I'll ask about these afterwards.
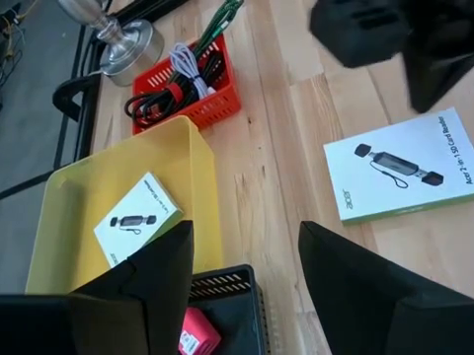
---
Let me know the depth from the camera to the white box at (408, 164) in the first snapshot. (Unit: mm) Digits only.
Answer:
290
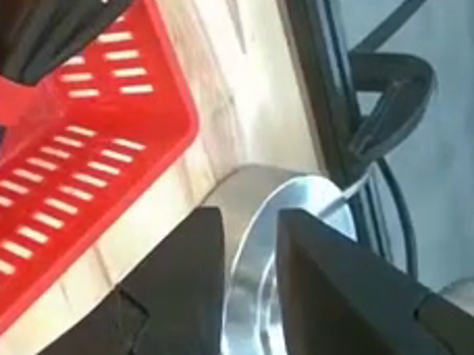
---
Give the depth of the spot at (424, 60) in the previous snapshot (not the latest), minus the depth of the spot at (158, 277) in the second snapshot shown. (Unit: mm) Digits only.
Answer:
125
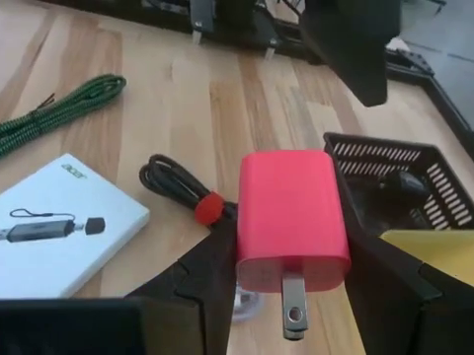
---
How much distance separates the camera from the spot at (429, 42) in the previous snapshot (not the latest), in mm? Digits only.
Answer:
2649
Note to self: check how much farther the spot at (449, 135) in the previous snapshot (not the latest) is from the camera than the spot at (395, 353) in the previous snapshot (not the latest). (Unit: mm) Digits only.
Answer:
2843
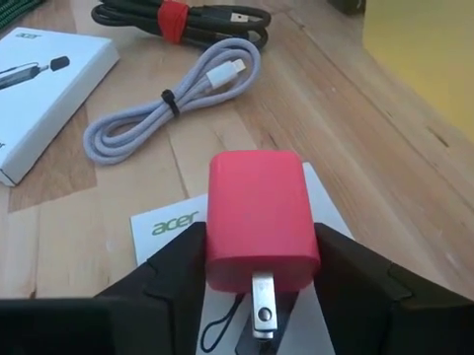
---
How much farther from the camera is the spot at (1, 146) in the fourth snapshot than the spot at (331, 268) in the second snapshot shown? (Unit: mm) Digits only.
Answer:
80
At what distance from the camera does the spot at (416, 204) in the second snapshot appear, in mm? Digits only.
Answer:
2714
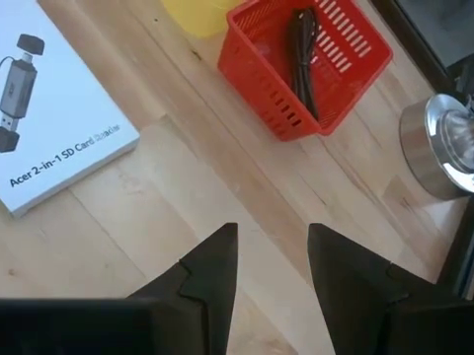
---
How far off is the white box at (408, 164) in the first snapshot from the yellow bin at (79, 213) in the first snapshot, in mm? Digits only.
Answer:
441
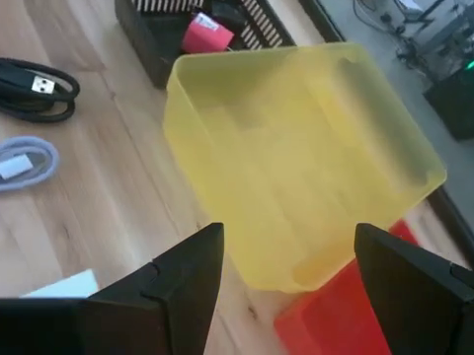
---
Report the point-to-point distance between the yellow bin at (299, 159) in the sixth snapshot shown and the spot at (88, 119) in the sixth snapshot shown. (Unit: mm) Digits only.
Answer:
200
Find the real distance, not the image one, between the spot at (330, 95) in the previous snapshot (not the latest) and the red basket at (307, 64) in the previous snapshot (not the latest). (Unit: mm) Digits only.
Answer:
50
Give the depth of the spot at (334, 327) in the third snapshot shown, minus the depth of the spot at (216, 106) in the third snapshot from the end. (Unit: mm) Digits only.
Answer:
50
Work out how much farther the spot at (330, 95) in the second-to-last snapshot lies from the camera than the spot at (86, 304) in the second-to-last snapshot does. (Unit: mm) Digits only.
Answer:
289
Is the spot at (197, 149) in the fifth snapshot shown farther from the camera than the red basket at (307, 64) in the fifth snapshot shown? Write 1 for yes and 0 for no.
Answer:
0
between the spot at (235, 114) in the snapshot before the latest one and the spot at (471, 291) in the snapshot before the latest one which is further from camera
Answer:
spot at (471, 291) in the snapshot before the latest one
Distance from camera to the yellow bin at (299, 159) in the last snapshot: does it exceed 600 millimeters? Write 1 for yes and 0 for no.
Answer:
0
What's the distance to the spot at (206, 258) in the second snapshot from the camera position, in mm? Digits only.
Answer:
86
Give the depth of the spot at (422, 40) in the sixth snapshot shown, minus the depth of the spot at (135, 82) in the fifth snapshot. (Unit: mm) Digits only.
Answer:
2455
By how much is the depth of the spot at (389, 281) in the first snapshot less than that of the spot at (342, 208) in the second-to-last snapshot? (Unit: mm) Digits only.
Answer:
233
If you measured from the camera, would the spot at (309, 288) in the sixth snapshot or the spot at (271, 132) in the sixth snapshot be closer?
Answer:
spot at (309, 288) in the sixth snapshot
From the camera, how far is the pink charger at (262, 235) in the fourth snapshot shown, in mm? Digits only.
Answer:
89
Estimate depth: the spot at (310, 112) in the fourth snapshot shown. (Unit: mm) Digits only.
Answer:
192
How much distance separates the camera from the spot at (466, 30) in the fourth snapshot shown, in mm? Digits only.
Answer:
151
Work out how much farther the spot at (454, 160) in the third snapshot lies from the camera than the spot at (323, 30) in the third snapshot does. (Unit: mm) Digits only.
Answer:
270
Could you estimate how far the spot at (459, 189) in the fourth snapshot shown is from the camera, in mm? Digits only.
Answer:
158
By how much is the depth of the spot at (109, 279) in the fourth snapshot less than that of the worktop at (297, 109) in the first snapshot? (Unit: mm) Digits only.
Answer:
250
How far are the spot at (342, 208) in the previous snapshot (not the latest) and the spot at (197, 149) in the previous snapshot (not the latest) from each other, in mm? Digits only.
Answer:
149
